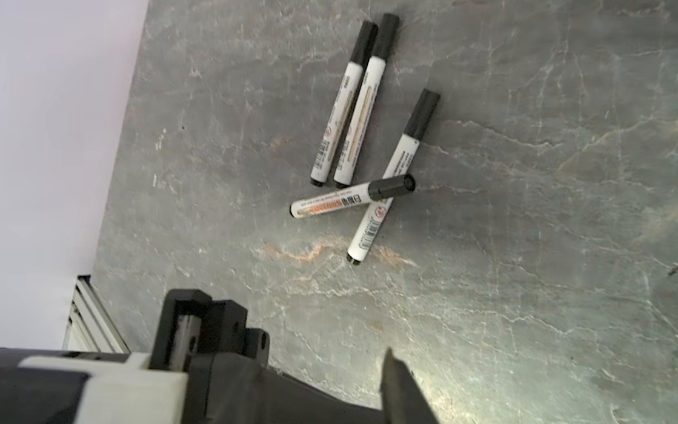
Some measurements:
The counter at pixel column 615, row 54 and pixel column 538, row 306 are 14.0 centimeters apart.
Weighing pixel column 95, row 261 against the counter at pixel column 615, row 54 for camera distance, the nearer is the counter at pixel column 615, row 54.
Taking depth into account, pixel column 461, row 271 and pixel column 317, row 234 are 13.3 centimeters apart.
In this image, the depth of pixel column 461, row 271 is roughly 28.0 centimeters.
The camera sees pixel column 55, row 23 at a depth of 58.6 centimeters.
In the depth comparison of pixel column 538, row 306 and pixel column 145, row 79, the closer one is pixel column 538, row 306.
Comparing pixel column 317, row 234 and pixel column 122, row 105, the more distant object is pixel column 122, row 105.
